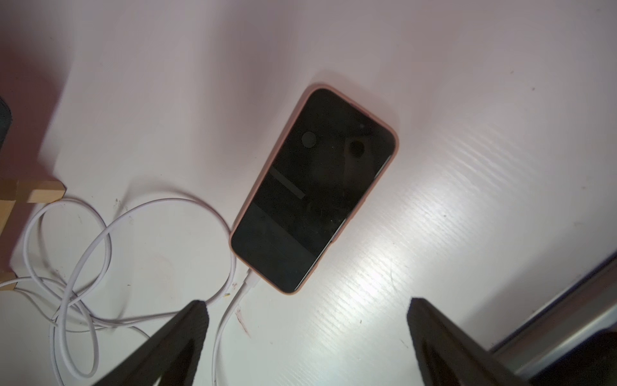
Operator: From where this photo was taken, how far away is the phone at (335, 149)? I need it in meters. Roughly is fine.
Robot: 0.16 meters
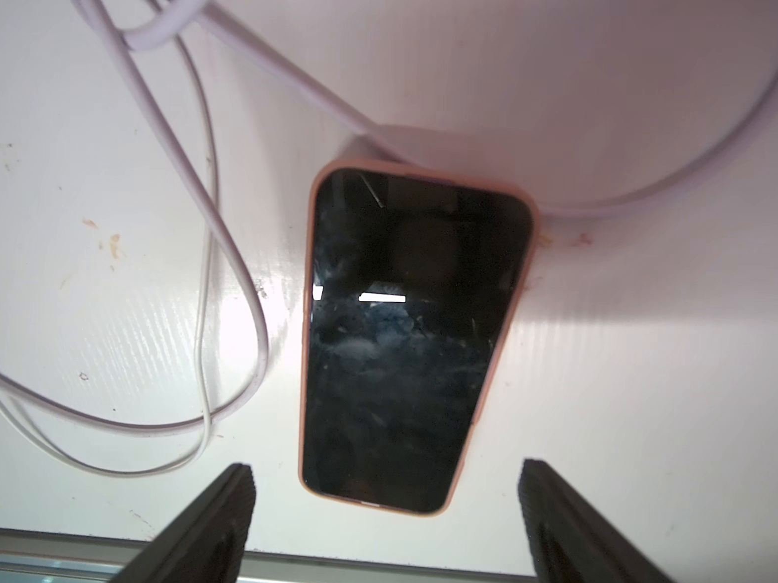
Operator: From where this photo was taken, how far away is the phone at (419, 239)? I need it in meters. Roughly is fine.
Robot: 0.11 meters
